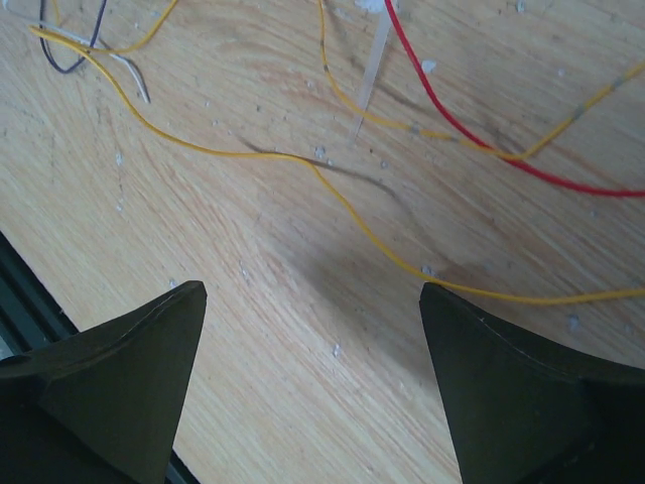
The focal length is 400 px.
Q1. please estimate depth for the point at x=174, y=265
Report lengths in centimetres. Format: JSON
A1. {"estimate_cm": 22}

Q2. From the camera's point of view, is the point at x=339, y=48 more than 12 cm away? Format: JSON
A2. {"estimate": true}

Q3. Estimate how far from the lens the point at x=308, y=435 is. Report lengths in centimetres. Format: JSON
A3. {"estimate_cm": 18}

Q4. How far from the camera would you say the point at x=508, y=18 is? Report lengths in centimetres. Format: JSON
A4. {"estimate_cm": 14}

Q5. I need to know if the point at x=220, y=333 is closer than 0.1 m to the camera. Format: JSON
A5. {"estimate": false}

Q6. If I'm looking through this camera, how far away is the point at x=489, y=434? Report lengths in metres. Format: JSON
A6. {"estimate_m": 0.09}

